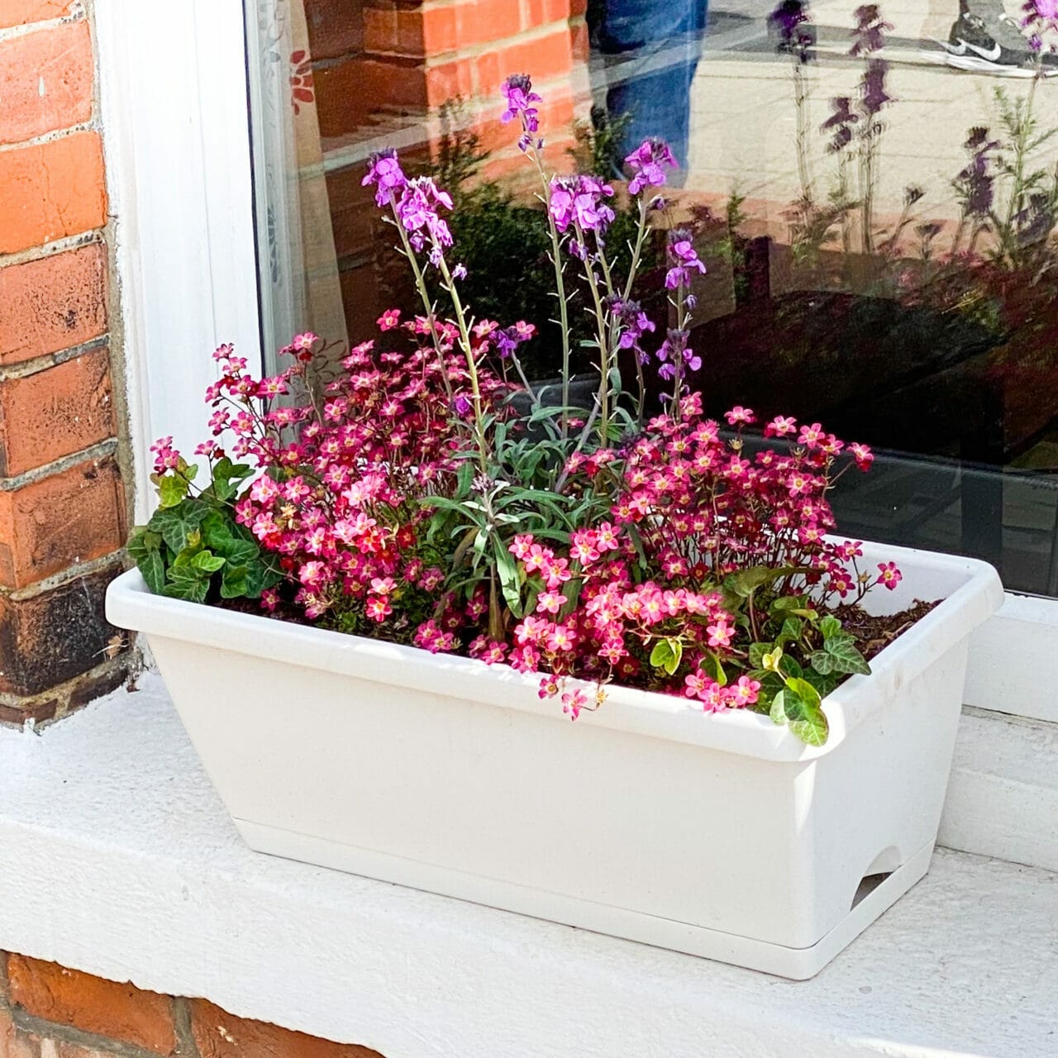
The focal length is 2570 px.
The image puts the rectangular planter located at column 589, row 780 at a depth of one hundred thirty-six centimetres.
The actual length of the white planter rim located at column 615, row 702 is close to forty-seven centimetres.
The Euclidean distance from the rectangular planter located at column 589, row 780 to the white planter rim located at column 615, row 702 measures six centimetres.
